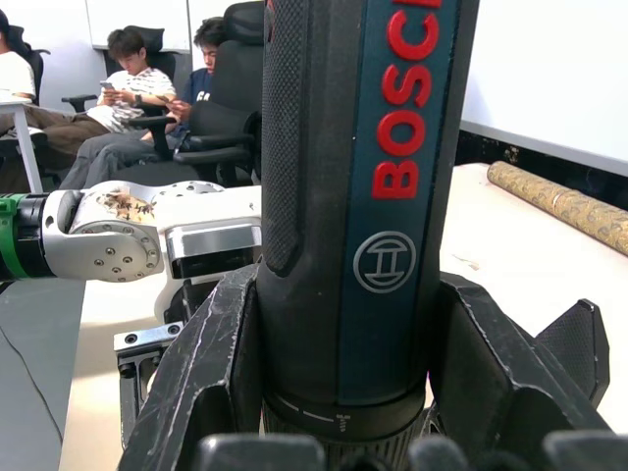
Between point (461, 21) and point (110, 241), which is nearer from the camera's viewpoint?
point (461, 21)

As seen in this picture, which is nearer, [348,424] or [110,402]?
[348,424]

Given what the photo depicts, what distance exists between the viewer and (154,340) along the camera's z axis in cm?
17.9

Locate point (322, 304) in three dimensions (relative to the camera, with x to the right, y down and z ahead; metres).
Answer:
(0.001, 0.013, 0.067)

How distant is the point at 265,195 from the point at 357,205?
0.017 m

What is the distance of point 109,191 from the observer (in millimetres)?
258

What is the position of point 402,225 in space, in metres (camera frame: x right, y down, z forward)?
(0.015, -0.001, 0.065)

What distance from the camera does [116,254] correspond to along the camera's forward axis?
0.246m

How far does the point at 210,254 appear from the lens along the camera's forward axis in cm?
16.0

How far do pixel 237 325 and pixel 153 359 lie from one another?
0.447ft

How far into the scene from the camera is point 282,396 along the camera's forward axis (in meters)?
0.078

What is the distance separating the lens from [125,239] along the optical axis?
24.2 cm

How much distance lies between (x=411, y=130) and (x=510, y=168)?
0.755 metres

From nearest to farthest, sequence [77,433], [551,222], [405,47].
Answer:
[405,47] → [77,433] → [551,222]

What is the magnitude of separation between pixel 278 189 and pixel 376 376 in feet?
0.130

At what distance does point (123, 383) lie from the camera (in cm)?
17.2

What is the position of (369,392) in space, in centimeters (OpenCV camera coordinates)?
(1.0, 3.1, 7.4)

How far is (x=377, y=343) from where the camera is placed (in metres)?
0.071

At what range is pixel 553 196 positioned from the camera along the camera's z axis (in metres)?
0.598

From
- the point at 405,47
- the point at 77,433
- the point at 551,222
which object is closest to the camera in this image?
the point at 405,47

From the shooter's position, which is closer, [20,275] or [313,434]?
[313,434]

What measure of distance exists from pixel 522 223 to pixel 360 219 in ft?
1.963

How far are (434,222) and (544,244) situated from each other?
52.3 centimetres
